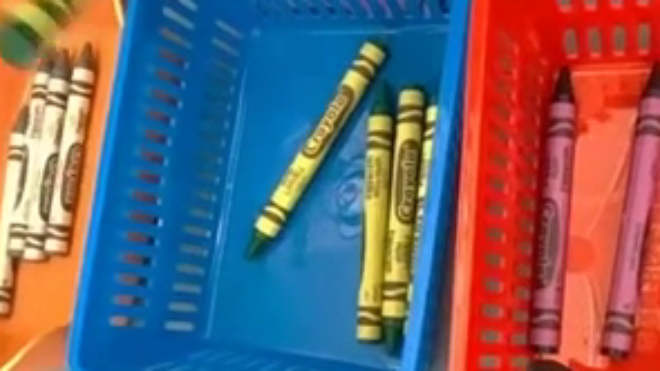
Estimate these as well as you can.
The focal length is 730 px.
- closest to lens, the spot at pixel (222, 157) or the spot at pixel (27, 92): the spot at pixel (222, 157)
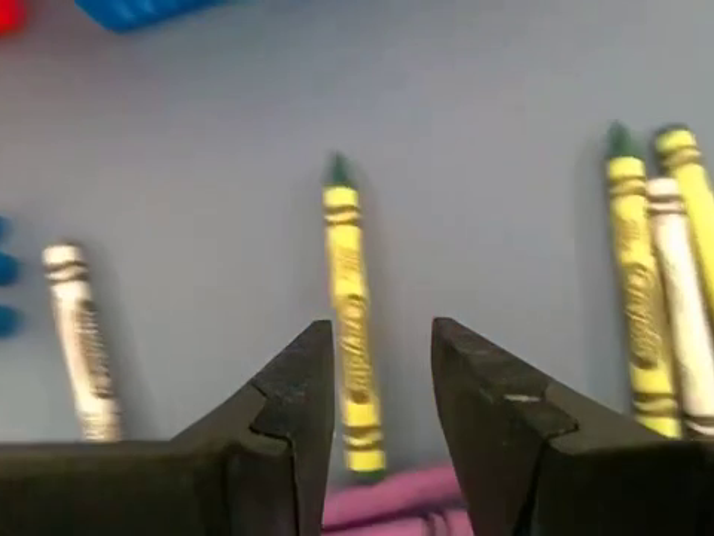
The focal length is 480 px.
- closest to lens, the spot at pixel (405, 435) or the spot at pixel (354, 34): the spot at pixel (405, 435)
